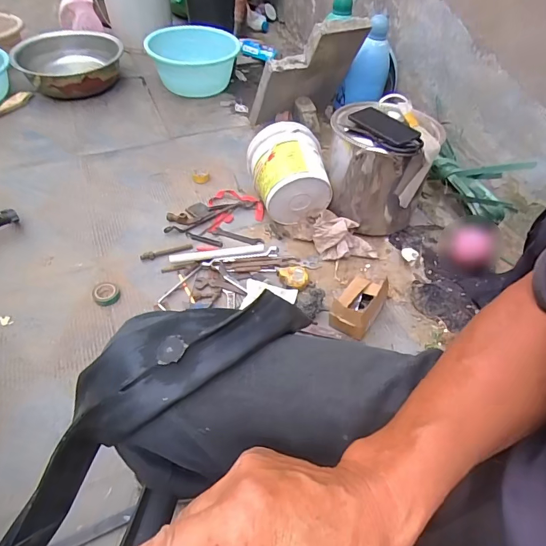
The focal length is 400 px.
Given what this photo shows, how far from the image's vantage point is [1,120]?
1242 mm

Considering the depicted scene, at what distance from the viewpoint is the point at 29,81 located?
132.8 cm

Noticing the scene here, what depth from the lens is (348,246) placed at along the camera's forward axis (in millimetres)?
1012

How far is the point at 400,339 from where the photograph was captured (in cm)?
87.3

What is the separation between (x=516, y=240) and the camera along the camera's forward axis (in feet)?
3.447

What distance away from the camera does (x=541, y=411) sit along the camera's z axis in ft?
0.864

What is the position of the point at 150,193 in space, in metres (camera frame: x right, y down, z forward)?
(-0.350, -0.226, 1.142)

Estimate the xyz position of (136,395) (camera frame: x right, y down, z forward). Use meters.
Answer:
(-0.091, 0.082, 0.268)

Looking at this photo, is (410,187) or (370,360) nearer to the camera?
(370,360)

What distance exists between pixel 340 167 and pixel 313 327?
42.4cm

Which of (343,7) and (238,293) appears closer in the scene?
(238,293)

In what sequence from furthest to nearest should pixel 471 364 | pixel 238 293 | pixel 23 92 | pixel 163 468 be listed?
pixel 23 92 > pixel 238 293 > pixel 163 468 > pixel 471 364

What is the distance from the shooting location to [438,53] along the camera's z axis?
1.169 m

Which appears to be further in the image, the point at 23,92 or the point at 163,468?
the point at 23,92

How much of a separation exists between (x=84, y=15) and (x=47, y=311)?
1201 mm

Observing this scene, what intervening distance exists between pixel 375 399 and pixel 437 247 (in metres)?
0.826

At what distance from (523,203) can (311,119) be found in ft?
2.220

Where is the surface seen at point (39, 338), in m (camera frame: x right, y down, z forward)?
(-0.477, 0.133, 0.815)

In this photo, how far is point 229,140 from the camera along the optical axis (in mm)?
1363

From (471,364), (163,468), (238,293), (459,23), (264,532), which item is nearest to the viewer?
(264,532)

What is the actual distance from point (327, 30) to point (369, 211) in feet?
1.653

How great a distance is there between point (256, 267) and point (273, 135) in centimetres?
34.1

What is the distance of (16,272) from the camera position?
0.908 metres
